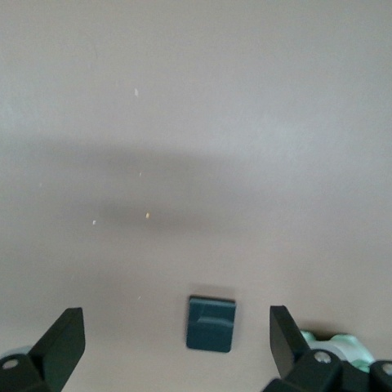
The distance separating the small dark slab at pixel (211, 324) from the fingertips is 0.353 meters.
